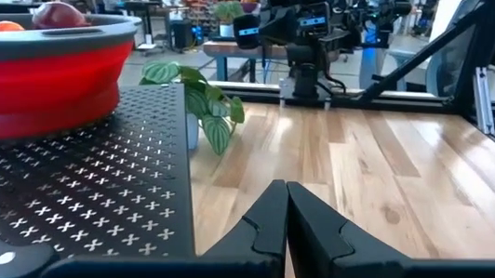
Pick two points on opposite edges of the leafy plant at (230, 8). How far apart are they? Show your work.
True size: about 18.7 cm
Edge pixels: (218, 17), (239, 2)
Size in pixels = sqrt((239 - 218)^2 + (17 - 2)^2) = 26 px
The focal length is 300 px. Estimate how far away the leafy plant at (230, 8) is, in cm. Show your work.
Distance from the camera = focal length * true size / size in pixels = 300 * 18.7 / 26 = 215.8 cm
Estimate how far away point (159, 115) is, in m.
0.265
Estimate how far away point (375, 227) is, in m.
0.336
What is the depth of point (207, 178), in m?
0.425
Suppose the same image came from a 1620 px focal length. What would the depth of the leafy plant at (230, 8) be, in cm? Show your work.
Distance from the camera = focal length * true size / size in pixels = 1620 * 18.7 / 26 = 1165.2 cm
